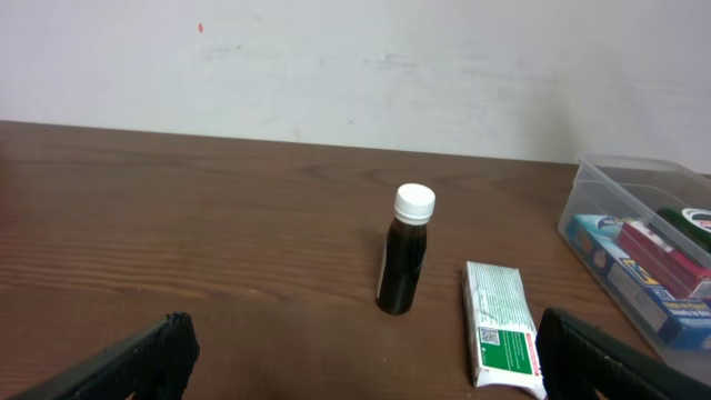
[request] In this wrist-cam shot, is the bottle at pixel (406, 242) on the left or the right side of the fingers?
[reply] right
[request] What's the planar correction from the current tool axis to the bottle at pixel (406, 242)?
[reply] right by 3.7 cm and down by 8.1 cm
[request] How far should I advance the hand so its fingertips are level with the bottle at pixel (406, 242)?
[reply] 16.7 cm
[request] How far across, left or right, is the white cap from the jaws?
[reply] right by 4.4 cm
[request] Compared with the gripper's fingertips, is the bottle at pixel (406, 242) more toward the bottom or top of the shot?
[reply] top
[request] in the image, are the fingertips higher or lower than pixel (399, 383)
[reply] higher
